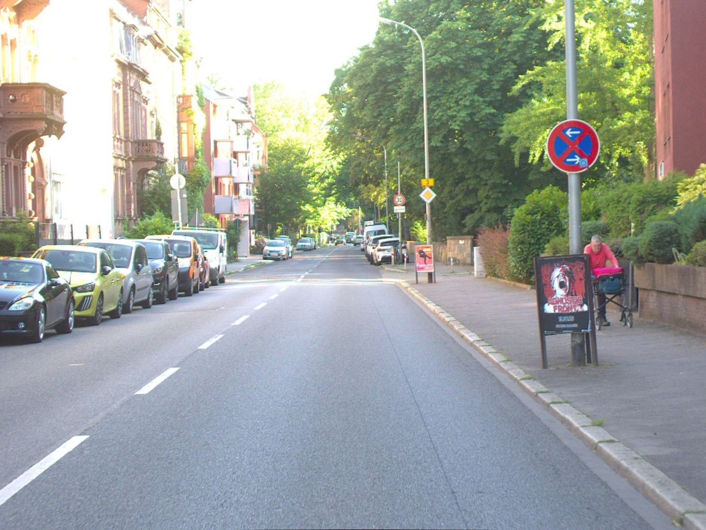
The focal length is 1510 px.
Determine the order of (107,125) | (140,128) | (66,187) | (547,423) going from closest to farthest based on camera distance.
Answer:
(547,423) < (66,187) < (107,125) < (140,128)

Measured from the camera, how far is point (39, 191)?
4681 cm

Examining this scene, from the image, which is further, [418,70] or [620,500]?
[418,70]

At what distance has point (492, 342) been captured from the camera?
70.7ft

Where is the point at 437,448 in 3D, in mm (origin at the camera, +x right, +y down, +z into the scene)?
(614, 1331, 11030)

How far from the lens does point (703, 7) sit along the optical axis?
129 feet

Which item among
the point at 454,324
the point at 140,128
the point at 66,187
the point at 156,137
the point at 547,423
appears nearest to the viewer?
the point at 547,423

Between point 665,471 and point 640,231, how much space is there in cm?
1870

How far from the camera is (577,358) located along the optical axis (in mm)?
18238

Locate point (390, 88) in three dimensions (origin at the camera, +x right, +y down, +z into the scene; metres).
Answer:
(1.91, -8.78, 76.08)

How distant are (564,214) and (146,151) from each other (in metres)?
34.9

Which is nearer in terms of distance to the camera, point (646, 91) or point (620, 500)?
point (620, 500)

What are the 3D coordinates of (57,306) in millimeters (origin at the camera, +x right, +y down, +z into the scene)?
(-4658, 649, 23869)

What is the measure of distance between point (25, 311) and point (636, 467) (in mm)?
14971

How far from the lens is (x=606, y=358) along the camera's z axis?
662 inches

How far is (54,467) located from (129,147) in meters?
58.3

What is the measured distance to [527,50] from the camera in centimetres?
7144

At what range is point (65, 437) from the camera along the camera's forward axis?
11.5 meters

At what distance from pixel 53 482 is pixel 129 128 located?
195ft

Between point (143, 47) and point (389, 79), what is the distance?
41.7 feet

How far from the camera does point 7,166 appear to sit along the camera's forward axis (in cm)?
4297

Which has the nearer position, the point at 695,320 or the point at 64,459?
the point at 64,459

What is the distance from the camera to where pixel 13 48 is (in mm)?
43846
